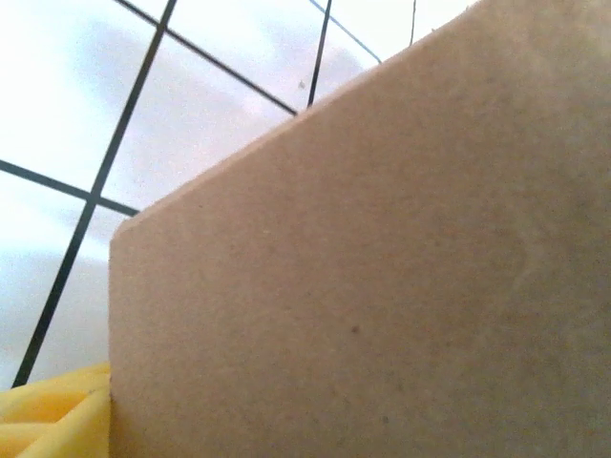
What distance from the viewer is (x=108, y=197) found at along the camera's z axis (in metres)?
0.16

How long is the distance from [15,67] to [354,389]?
0.595ft

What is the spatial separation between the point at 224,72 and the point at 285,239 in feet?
0.62

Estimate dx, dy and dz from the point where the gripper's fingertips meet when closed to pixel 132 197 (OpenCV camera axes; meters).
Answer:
(-0.079, -0.050, 0.076)

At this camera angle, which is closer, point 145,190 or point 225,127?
point 145,190

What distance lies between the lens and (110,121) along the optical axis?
6.71 inches

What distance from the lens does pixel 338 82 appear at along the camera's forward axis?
0.28 meters

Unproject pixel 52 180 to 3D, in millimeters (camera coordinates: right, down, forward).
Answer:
(-102, -20, 151)

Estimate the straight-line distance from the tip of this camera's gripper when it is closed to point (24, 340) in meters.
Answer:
0.11

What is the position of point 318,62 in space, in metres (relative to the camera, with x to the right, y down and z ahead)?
(0.010, -0.120, 0.268)

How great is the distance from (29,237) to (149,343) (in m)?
0.11

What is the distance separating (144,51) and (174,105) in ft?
0.10

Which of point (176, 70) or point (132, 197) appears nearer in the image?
point (132, 197)

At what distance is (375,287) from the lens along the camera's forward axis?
0.05m

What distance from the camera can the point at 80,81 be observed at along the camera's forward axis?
16.5 cm

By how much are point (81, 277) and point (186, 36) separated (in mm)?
138

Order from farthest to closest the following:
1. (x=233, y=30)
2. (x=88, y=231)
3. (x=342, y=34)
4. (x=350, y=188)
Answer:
(x=342, y=34) → (x=233, y=30) → (x=88, y=231) → (x=350, y=188)

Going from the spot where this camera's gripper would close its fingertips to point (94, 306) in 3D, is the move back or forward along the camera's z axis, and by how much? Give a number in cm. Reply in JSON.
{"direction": "forward", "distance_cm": 5.9}

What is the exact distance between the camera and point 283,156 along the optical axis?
2.27 inches

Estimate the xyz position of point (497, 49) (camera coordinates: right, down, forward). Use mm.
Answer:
(24, -22, 46)

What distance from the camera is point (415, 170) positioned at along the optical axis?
0.05 metres

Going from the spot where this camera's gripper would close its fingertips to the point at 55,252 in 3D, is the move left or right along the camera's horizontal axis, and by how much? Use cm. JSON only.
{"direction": "left", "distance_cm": 9.9}

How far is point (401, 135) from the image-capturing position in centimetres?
5.0

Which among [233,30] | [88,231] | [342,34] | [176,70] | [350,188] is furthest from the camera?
[342,34]

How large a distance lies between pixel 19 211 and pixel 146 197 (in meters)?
0.05

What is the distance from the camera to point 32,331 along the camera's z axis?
0.14 metres

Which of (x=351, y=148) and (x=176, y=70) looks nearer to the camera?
(x=351, y=148)
